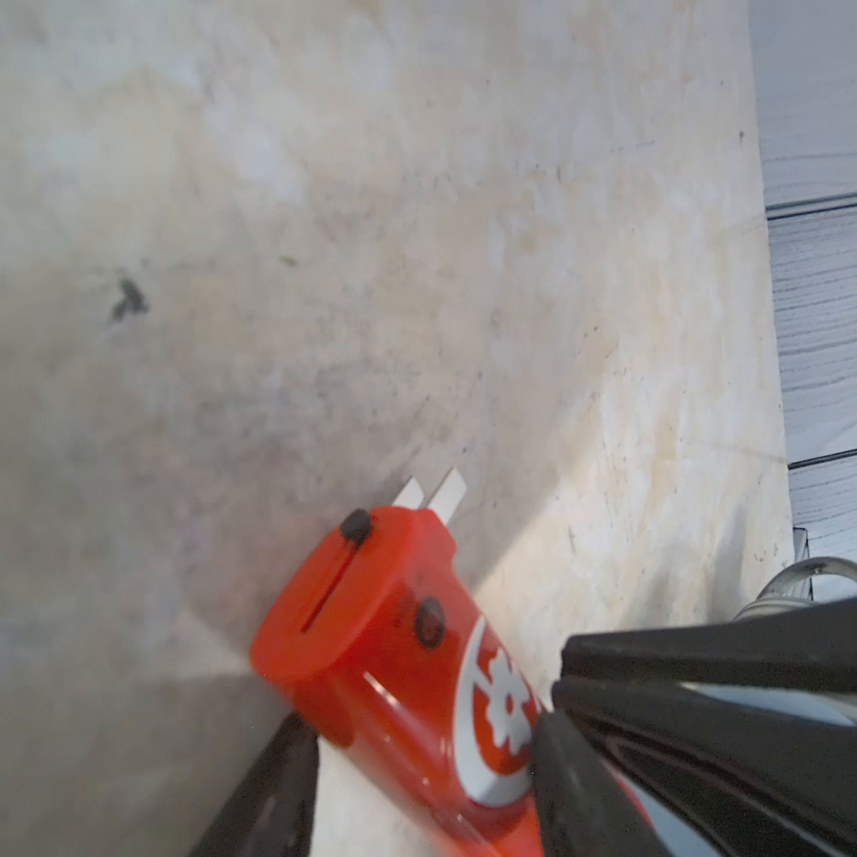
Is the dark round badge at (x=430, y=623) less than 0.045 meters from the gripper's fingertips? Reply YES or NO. YES
